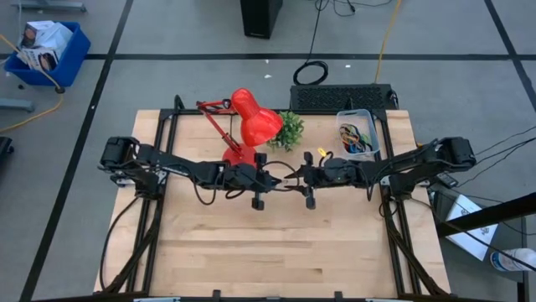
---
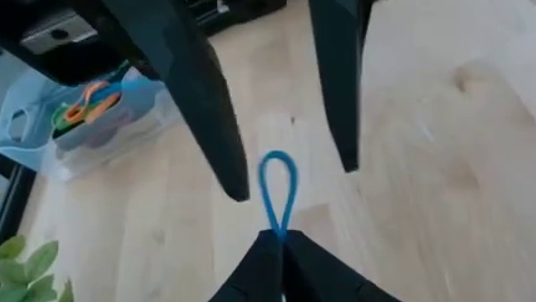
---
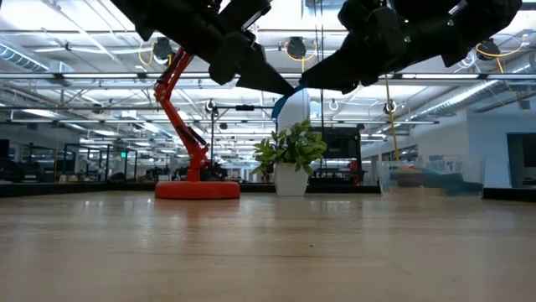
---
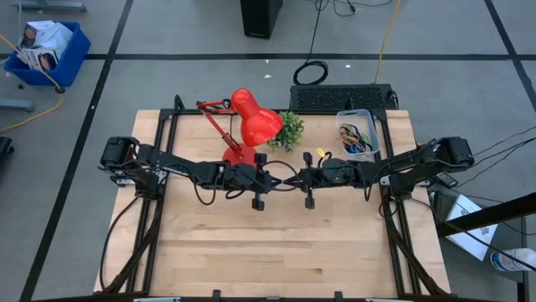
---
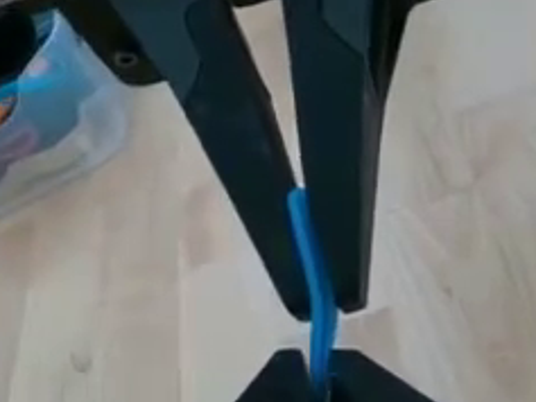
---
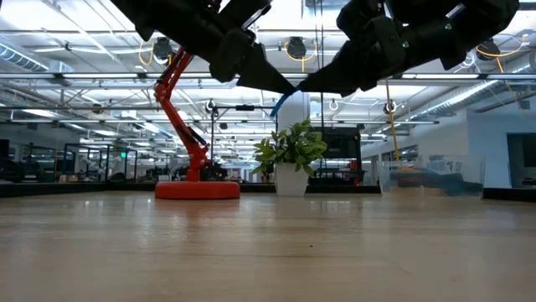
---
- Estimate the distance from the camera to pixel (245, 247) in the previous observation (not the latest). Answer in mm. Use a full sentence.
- The distance from the camera to pixel (245, 247) in the previous observation (not the latest) comes out to 338mm.
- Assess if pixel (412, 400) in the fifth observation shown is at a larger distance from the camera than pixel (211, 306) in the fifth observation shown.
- No.
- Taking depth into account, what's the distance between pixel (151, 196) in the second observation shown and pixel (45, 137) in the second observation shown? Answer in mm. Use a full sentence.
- Pixel (45, 137) in the second observation shown lies at a distance from pixel (151, 196) in the second observation shown of about 205mm.
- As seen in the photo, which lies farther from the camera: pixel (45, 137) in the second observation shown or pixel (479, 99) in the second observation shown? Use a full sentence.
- Of the pair pixel (45, 137) in the second observation shown and pixel (479, 99) in the second observation shown, the one farther out is pixel (45, 137) in the second observation shown.
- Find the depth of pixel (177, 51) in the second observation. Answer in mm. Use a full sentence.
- From the lens, pixel (177, 51) in the second observation is about 110mm away.
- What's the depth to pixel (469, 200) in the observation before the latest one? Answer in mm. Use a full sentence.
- Along the camera's viewing axis, pixel (469, 200) in the observation before the latest one is 303mm out.
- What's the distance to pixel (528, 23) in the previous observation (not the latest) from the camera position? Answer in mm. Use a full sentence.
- The estimated depth of pixel (528, 23) in the previous observation (not the latest) from the camera is 351mm.
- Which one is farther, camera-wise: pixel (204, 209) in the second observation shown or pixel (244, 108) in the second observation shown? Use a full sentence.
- Out of pixel (204, 209) in the second observation shown and pixel (244, 108) in the second observation shown, the one further from the camera is pixel (244, 108) in the second observation shown.
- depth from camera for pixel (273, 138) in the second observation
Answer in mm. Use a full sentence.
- The distance from the camera to pixel (273, 138) in the second observation comes out to 347mm.
